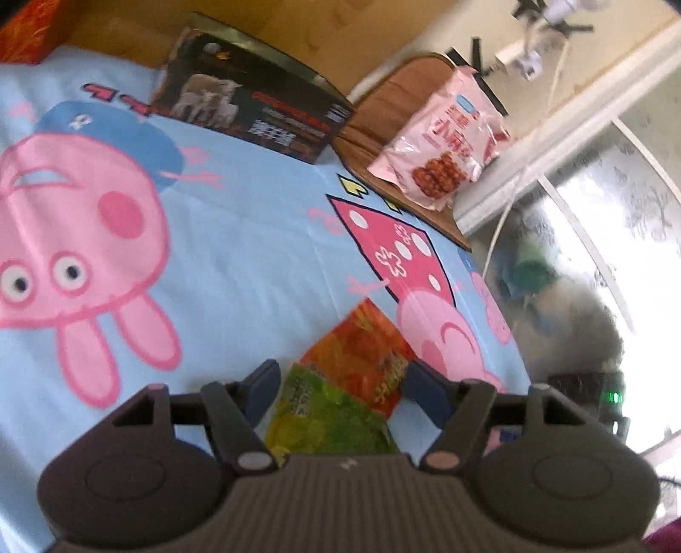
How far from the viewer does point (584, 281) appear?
535 mm

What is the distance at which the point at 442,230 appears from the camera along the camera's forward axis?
0.52 metres

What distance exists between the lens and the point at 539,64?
341mm

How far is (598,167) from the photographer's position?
1.665 feet

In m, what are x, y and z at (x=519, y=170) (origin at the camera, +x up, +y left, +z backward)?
(0.286, -0.402, -0.627)

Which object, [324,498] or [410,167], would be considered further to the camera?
[410,167]

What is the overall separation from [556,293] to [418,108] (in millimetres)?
475

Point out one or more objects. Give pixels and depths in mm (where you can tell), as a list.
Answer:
- larger pink snack bag (442,144): 420 mm
- orange-red snack packet (362,353)
- wooden headboard (323,38): 311 mm
- brown cushion (383,111): 437 mm
- light blue cartoon bed sheet (238,255): 184 mm

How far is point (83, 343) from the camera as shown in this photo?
9.4cm

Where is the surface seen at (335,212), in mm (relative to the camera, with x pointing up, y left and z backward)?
(76, 13, -300)

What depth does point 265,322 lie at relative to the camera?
0.17 meters

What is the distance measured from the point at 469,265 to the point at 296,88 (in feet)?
1.41

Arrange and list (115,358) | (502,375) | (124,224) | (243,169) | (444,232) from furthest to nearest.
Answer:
1. (444,232)
2. (502,375)
3. (243,169)
4. (124,224)
5. (115,358)

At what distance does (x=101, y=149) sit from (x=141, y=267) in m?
0.10

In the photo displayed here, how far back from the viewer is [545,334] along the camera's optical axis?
59.5 centimetres

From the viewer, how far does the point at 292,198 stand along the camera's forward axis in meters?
0.26

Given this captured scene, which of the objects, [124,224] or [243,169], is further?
[243,169]

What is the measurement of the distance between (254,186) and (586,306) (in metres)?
0.66
